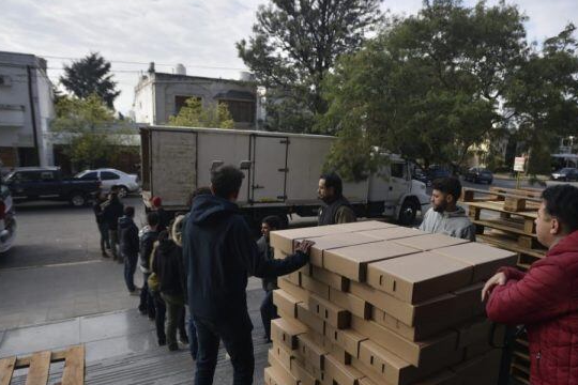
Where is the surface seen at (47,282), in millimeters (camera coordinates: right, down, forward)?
(-4631, 1774, 7706)

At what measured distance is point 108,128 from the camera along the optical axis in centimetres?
2190

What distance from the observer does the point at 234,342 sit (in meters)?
2.85

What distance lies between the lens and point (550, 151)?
36.3 ft

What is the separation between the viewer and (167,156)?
10608 millimetres

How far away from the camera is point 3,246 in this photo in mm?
9062

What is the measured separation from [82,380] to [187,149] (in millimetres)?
8616

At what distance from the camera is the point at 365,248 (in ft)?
8.95

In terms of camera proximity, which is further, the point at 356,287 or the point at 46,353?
the point at 46,353

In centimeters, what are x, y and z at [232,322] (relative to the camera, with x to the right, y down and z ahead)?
(-41, 97, 284)

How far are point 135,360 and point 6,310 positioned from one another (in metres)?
3.27

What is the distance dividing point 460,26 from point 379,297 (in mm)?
11589

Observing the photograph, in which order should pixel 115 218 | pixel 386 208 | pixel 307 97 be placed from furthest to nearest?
pixel 307 97 > pixel 386 208 > pixel 115 218

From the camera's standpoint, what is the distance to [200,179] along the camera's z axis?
10.9 meters

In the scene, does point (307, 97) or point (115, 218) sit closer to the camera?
point (115, 218)

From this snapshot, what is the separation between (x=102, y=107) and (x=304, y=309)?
22.9m

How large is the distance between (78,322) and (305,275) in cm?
436

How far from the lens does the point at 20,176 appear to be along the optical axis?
55.5 feet

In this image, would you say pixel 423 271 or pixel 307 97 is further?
pixel 307 97

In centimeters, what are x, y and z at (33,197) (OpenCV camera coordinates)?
(-1050, 27, 1687)

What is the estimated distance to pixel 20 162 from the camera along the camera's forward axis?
2319cm

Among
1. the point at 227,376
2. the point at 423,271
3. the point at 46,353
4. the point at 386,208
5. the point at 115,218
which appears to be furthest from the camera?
the point at 386,208

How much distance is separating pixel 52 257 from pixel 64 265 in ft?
3.70
